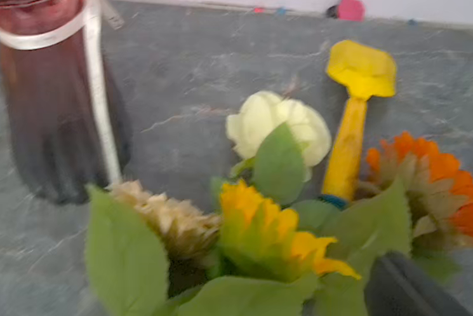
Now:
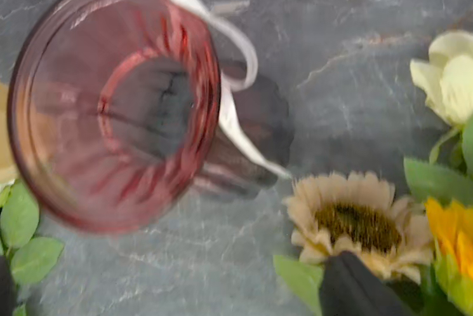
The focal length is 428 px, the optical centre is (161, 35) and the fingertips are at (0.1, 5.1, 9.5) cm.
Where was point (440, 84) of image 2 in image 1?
[243, 123]
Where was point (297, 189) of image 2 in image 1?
[123, 185]
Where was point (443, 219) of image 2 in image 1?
[229, 189]
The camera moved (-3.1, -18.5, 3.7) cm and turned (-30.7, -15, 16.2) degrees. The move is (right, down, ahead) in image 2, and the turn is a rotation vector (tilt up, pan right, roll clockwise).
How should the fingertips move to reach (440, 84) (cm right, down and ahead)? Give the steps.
In image 1: (243, 123)
Lens distortion: small
Corrected for the turn = (243, 123) rotated by (30.7, 15, -16.2) degrees = (367, -164)
Parallax in y = -164 − 84 = -248 px
Pixels from centre = -164 − 35 = -199 px
Depth = (focal length × move down − pixels from centre × move ahead) ÷ parallax = (428 × (-18.5) − (-199) × 3.7) ÷ (-248) = (-7918 − (-736.3)) ÷ (-248) = -7181.7 ÷ (-248) = 29.0 cm
Right of the camera ≈ 18.9 cm
Down from the camera ≈ 3.1 cm
Offset = (right, down, depth) − fingertips = (18.9, 3.1, 29.0) − (0.1, 5.1, 9.5) = (18.8, -2.0, 19.5) cm
If I closed now, would that point be between the fingertips? no
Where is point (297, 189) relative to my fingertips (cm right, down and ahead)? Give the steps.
In image 1: (123, 185)
Lens distortion: small
Corrected for the turn = (123, 185) rotated by (30.7, 15, -16.2) degrees = (247, -61)
Parallax in y = -61 − 189 = -250 px
Pixels from centre = -61 − 35 = -96 px
Depth = (focal length × move down − pixels from centre × move ahead) ÷ parallax = (428 × (-18.5) − (-96) × 3.7) ÷ (-250) = (-7918 − (-355.2)) ÷ (-250) = -7562.8 ÷ (-250) = 30.3 cm
Right of the camera ≈ 9.6 cm
Down from the camera ≈ 10.1 cm
Offset = (right, down, depth) − fingertips = (9.6, 10.1, 30.3) − (0.1, 5.1, 9.5) = (9.5, 5.0, 20.8) cm
If I closed now, would that point be between the fingertips? no
